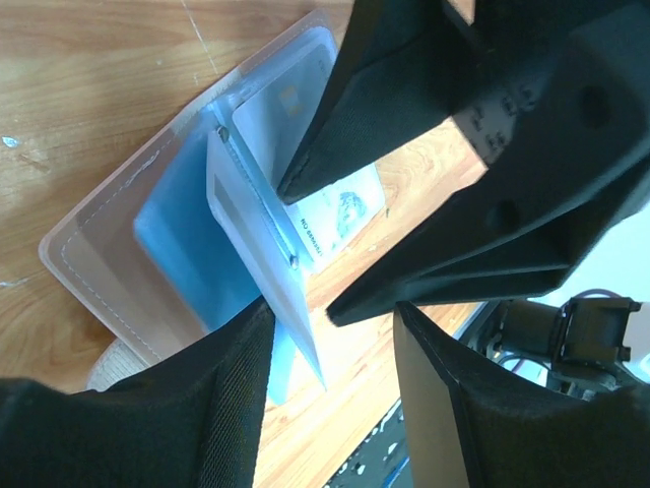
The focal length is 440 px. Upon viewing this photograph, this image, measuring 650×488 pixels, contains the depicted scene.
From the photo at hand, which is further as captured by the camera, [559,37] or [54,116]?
[54,116]

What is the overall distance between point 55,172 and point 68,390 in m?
0.07

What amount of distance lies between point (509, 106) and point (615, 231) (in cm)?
67.3

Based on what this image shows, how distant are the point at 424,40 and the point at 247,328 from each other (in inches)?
4.15

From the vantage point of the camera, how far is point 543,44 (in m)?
0.10

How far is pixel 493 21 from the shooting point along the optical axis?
4.83 inches

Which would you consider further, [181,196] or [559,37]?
[181,196]

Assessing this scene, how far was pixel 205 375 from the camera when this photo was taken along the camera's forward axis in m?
0.08

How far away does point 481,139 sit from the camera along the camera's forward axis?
0.16 meters

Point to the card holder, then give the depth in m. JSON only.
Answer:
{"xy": [92, 259], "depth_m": 0.144}

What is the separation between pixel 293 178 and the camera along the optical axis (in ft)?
0.56

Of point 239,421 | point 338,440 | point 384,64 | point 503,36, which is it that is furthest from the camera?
point 338,440

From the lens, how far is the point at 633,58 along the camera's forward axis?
6.7 centimetres

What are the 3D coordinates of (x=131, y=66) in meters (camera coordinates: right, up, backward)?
(-0.062, 0.057, -0.143)

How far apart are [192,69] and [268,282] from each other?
0.273ft

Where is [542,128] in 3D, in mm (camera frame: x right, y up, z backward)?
(43, 23, -85)

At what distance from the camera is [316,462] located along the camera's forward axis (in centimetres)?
26.6

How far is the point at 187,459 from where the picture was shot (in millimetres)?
61
